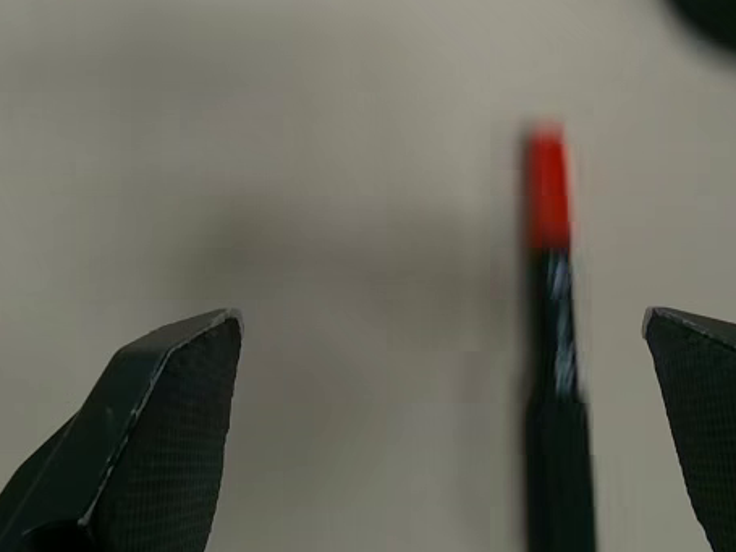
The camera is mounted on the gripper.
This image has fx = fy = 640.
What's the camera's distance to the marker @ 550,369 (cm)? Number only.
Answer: 14.8
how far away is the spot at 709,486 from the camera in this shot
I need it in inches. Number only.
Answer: 3.2
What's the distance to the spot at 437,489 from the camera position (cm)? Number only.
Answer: 14.3
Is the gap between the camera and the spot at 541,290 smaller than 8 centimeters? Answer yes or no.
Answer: no
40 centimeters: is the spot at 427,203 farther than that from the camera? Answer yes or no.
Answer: no
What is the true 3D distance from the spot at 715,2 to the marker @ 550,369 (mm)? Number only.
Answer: 112
